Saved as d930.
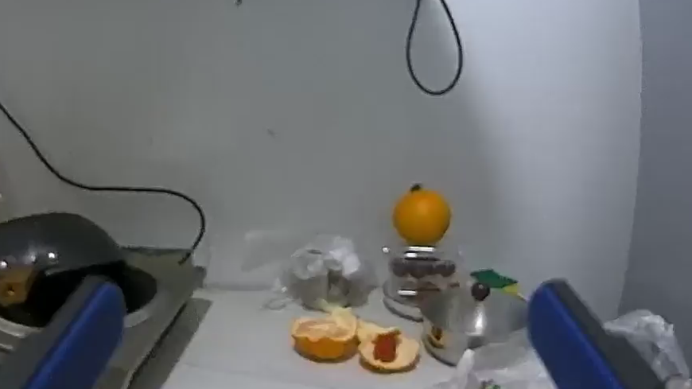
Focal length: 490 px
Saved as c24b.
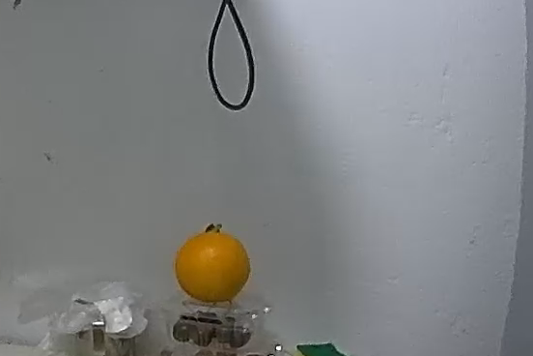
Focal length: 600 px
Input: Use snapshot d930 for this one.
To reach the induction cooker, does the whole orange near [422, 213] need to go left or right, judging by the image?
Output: Left
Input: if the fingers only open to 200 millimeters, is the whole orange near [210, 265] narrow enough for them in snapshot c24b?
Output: Yes
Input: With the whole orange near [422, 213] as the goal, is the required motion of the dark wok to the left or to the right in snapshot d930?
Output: Right
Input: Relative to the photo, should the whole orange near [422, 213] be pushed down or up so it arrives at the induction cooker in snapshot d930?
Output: Down
